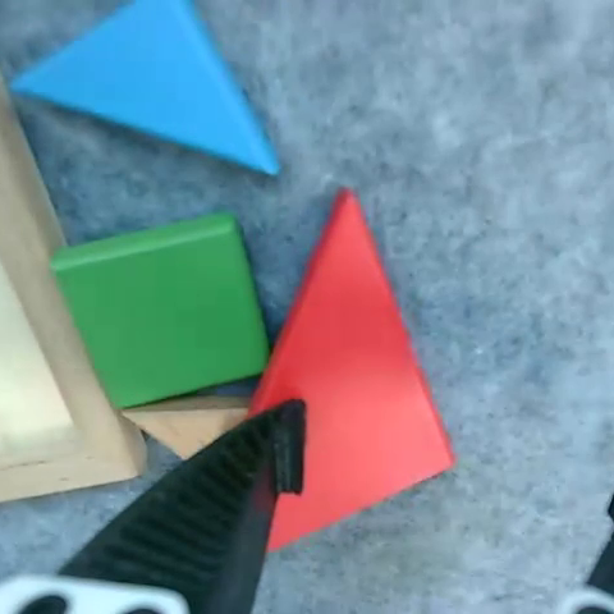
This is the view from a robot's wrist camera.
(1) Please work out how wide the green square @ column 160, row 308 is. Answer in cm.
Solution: 3.6
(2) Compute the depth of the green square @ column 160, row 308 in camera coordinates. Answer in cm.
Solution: 11.1
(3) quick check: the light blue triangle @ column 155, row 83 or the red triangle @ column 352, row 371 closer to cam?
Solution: light blue triangle
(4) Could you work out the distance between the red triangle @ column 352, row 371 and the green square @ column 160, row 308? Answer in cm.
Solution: 4.1
